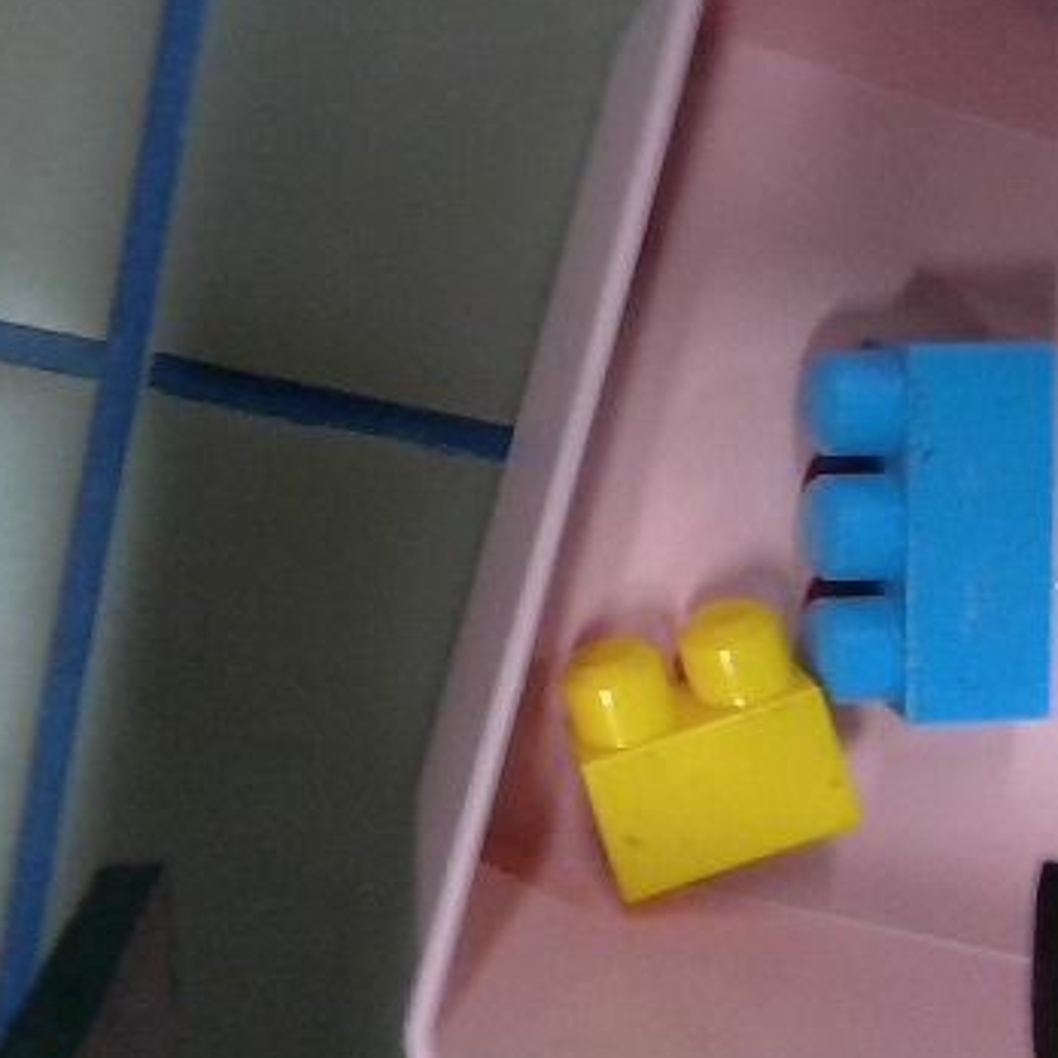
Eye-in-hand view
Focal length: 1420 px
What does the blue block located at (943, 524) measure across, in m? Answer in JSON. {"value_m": 0.061}
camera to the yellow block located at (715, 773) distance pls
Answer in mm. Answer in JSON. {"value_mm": 360}
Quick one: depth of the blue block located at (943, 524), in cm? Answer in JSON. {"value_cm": 34.4}
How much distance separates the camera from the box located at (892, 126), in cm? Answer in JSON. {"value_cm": 36.0}
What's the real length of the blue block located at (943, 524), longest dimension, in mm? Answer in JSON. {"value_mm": 94}
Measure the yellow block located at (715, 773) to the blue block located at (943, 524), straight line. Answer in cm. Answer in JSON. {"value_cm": 8.5}
